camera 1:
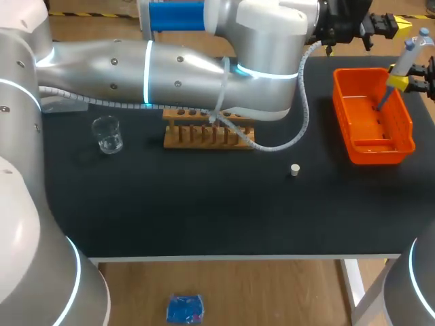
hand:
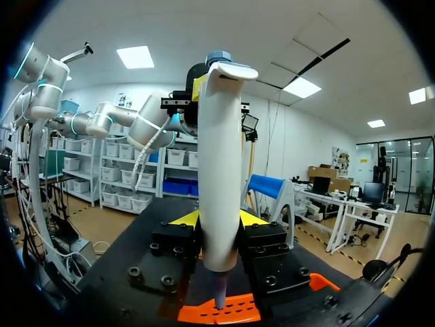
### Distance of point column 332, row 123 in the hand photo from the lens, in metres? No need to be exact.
I'd say 3.5 m.

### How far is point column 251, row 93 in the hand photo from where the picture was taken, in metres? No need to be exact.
Around 2.8 m.

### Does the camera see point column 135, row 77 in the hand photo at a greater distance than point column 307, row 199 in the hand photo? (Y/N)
N

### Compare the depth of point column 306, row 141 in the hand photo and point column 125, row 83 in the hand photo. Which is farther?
Looks like point column 306, row 141 in the hand photo.

